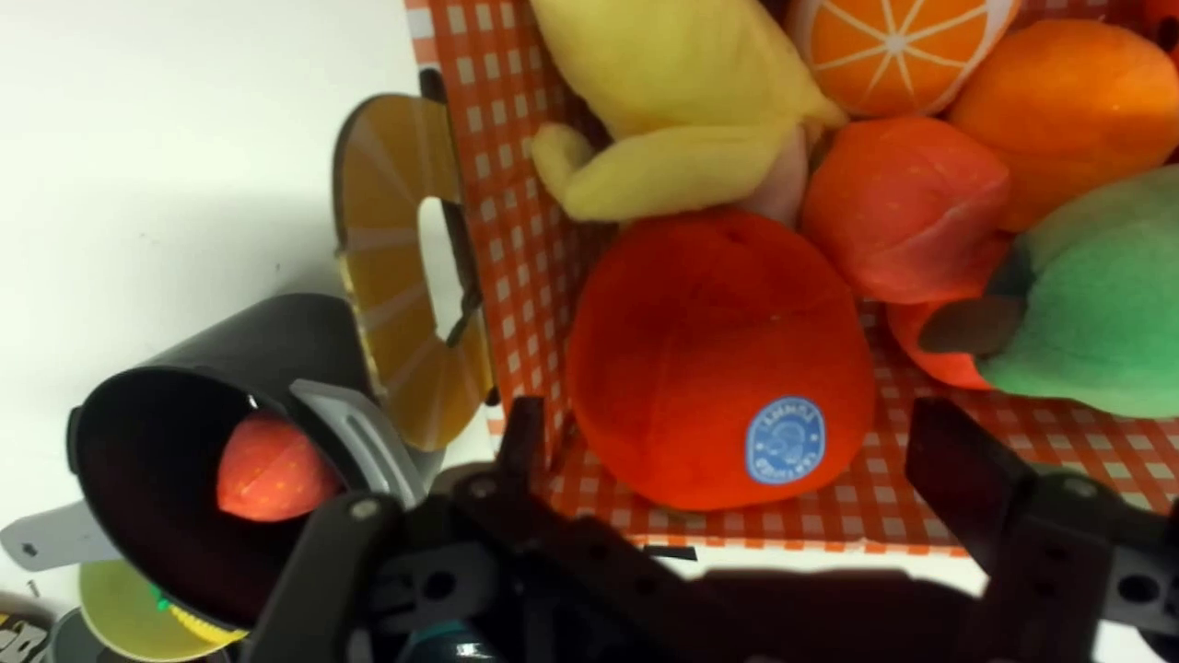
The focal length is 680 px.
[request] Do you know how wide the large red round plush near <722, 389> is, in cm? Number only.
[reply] 7
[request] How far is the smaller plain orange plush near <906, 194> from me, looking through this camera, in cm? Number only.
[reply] 17
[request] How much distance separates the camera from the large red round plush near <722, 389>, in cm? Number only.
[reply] 15
